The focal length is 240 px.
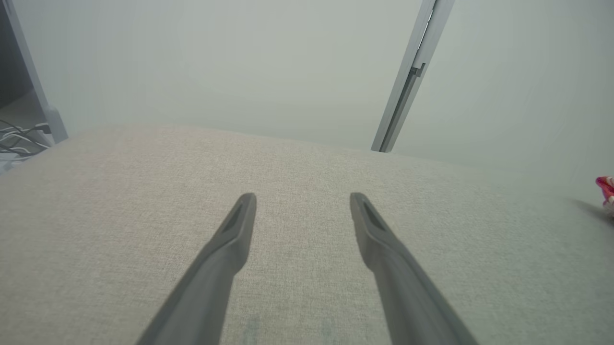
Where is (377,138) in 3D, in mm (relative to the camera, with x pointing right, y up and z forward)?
(211, 138, 702)

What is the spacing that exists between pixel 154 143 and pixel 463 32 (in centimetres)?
70.6

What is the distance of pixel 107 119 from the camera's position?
0.645 m

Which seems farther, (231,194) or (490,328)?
(231,194)

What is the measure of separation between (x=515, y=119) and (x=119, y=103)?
112.7 centimetres

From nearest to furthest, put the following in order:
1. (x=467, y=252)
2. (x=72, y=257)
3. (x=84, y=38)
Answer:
(x=72, y=257), (x=467, y=252), (x=84, y=38)

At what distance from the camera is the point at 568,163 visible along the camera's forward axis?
75.0 centimetres

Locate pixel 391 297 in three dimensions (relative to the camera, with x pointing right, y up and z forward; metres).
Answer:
(0.023, -0.031, 0.064)

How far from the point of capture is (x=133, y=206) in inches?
8.32

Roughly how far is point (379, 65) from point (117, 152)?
0.578 metres

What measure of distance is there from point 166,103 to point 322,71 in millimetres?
425

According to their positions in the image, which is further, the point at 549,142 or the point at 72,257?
the point at 549,142

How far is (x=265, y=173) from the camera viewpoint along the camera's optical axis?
28.7 centimetres

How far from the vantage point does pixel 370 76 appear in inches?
23.70

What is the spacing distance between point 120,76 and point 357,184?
67.5 cm

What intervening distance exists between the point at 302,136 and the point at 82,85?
0.603 meters

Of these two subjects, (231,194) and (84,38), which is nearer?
(231,194)

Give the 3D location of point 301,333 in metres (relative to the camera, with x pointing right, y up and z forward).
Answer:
(-0.004, -0.095, 0.149)

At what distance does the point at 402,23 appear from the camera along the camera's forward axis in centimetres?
54.0

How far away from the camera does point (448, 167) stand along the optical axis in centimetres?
40.4

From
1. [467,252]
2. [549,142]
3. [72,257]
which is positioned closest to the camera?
[72,257]

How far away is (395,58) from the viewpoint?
0.581m

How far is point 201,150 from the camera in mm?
315
